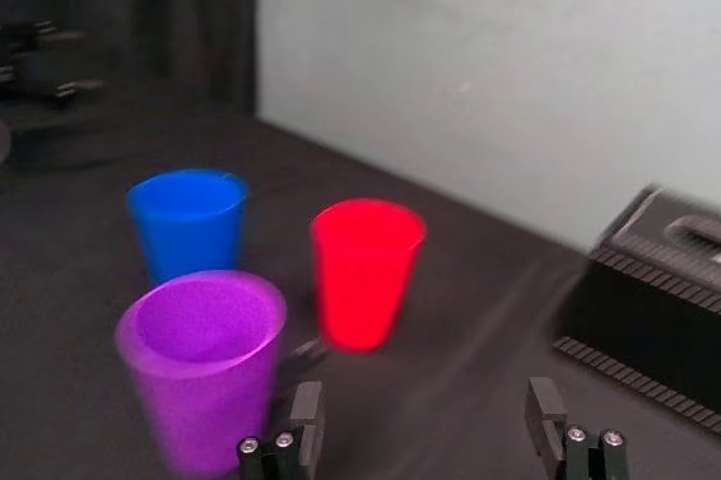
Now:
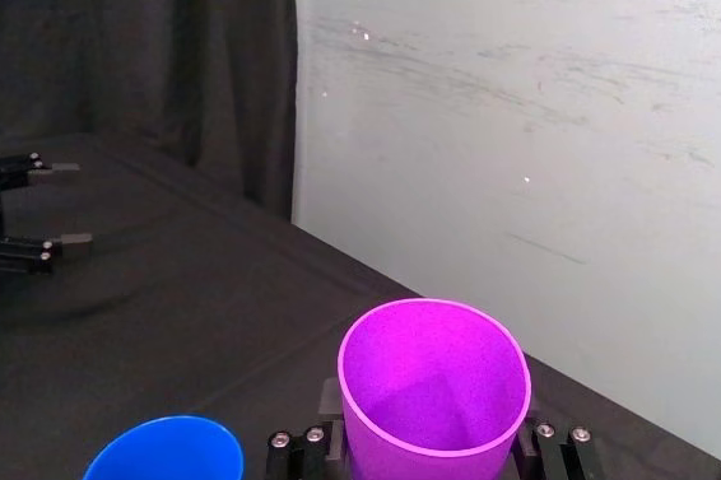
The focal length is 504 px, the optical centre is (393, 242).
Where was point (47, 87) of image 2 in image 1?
[22, 1]
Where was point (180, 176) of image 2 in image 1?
[156, 83]
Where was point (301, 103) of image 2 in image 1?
[262, 30]
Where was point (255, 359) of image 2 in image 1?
hidden
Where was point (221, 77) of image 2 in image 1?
[186, 1]
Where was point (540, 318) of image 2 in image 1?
hidden
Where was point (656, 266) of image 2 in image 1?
[570, 152]
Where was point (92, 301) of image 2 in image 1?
[97, 159]
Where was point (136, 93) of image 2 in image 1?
[107, 13]
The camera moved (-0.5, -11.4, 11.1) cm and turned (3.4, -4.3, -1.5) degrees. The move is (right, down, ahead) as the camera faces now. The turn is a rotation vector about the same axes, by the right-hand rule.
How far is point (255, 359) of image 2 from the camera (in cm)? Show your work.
Same point in image 1: hidden, so can't triangulate
Depth by eye ≈ 39.3 cm
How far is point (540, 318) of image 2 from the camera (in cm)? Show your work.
Same point in image 1: hidden, so can't triangulate
Depth by eye ≈ 75.3 cm
